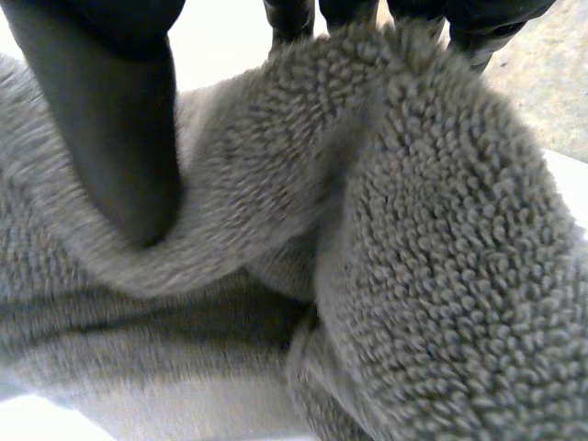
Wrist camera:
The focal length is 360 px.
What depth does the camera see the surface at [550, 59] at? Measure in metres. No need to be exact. Roughly 0.53 metres from the viewpoint.
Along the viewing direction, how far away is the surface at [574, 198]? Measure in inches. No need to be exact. I'd say 15 inches.
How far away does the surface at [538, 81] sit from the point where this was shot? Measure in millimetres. The camera is 550 millimetres from the surface at [538, 81].
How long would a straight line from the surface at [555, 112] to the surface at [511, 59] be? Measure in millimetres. Roughly 112 millimetres in a straight line.
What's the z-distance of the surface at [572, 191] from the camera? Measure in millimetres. Roughly 402 millimetres from the viewpoint.
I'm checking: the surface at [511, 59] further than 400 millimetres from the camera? Yes
